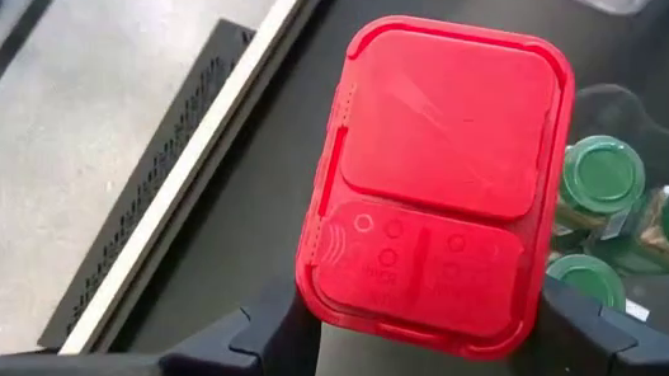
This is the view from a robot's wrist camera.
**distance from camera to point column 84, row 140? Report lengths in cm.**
128.3 centimeters

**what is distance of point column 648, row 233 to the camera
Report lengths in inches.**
9.0 inches

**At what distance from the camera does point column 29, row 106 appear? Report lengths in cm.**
133.5 centimeters

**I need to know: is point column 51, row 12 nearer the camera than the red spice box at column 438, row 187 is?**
no

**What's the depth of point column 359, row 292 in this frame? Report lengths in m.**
0.069 meters

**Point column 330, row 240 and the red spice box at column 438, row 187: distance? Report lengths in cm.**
2.0 centimeters

